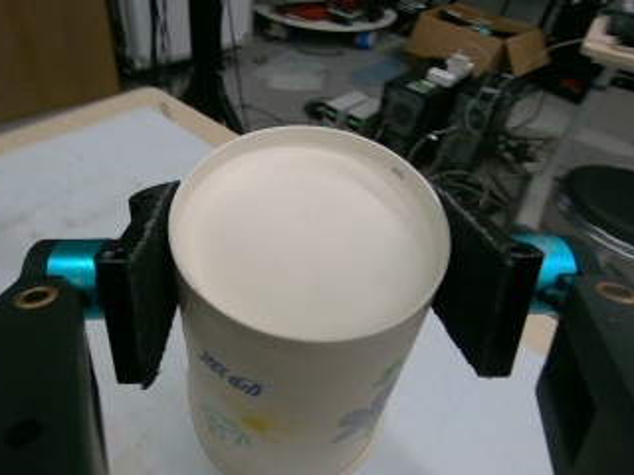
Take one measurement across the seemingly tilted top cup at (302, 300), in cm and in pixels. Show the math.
Actual span: about 4.9 cm
Endpoints: (181, 300), (432, 300)
Apparent span = 432 - 181 = 251 px
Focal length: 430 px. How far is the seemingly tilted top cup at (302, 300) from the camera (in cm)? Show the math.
Depth = focal length * actual span / apparent span = 430 * 4.9 / 251 = 8.4 cm
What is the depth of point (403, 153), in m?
1.645
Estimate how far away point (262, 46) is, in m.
2.805
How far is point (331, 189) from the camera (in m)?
0.097
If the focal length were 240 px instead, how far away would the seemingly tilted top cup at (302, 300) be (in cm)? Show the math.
Depth = focal length * actual span / apparent span = 240 * 4.9 / 251 = 4.7 cm
